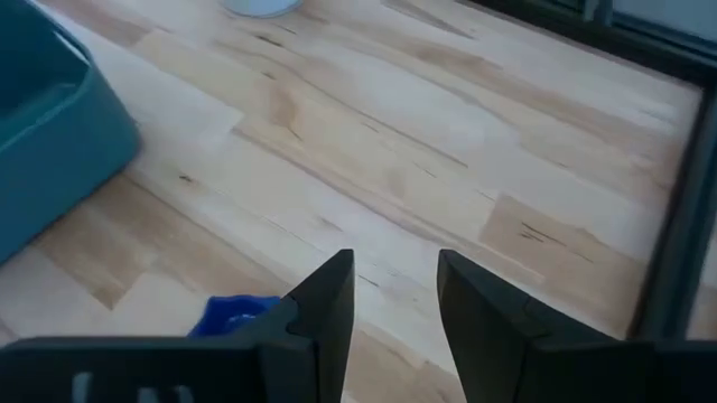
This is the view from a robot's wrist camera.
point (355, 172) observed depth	11.3 in
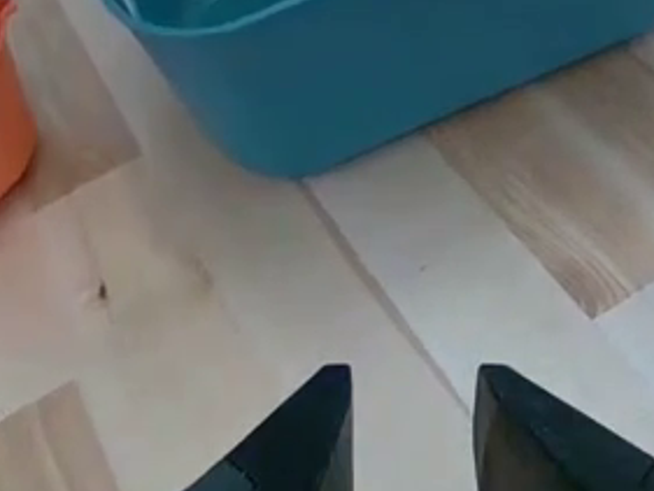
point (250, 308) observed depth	9.3 in
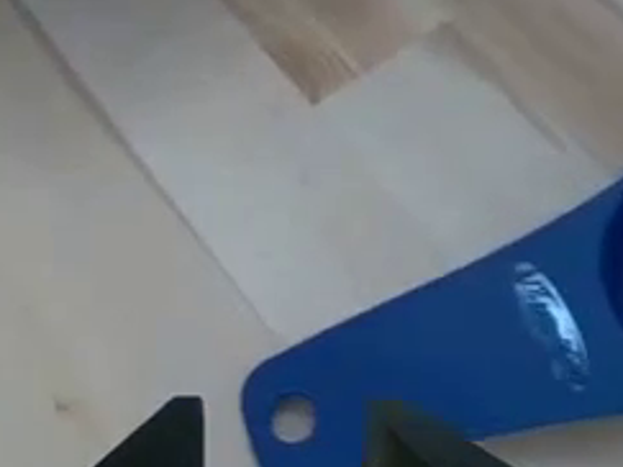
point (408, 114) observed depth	8.5 in
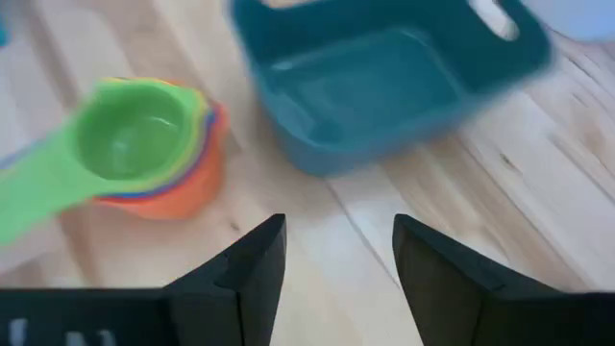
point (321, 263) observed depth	8.4 in
